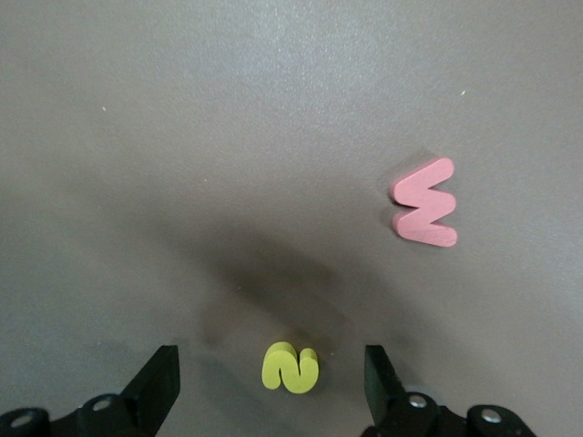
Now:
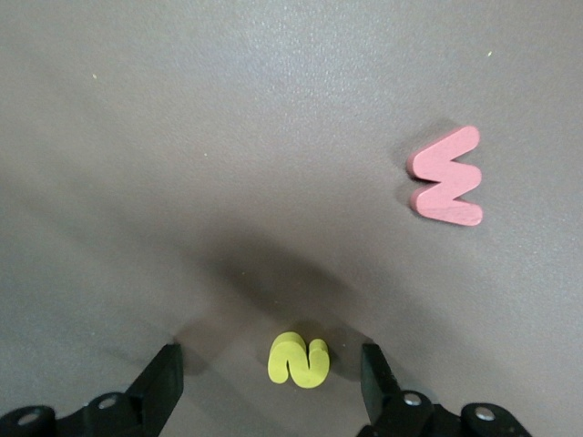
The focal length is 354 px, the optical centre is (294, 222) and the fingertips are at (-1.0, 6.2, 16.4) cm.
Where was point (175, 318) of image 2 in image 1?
[173, 318]
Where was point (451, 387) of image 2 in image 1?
[447, 390]
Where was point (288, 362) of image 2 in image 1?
[281, 369]
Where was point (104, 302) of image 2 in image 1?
[103, 302]
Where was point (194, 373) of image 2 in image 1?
[192, 377]
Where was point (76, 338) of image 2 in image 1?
[74, 337]
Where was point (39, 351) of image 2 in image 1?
[35, 352]
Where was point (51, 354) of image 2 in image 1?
[47, 355]
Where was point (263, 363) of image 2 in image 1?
[257, 370]
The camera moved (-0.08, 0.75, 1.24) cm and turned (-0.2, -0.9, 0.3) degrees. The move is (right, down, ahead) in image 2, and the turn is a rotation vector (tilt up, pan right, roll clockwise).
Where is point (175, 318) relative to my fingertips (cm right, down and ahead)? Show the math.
In image 1: (173, 318)
Lens distortion: small
Corrected for the turn = (173, 318) rotated by (0.2, 0.9, -0.3) degrees = (180, 317)
Disparity in x = 180 - 175 = 5 px, too small to triangulate
Depth: about 14.6 cm
Right of the camera = (x - centre x) * depth / focal length = (175 - 294) * 14.6 / 354 = -4.9 cm
Down from the camera = (y - centre y) * depth / focal length = (318 - 222) * 14.6 / 354 = 4.0 cm
Offset = (right, down, depth) - fingertips = (-4.9, 4.0, 14.6) - (-1.0, 6.2, 16.4) = (-3.9, -2.2, -1.8) cm
Would closing now pinch that exact spot? no
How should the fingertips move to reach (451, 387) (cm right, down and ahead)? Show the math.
In image 1: (447, 390)
Lens distortion: small
Corrected for the turn = (447, 390) rotated by (0.2, 0.9, -0.3) degrees = (454, 389)
Disparity in x = 454 - 451 = 3 px, too small to triangulate
Depth: about 15.1 cm
Right of the camera = (x - centre x) * depth / focal length = (451 - 294) * 15.1 / 354 = 6.7 cm
Down from the camera = (y - centre y) * depth / focal length = (387 - 222) * 15.1 / 354 = 7.0 cm
Offset = (right, down, depth) - fingertips = (6.7, 7.0, 15.1) - (-1.0, 6.2, 16.4) = (7.7, 0.8, -1.3) cm
Would closing now pinch that exact spot? no
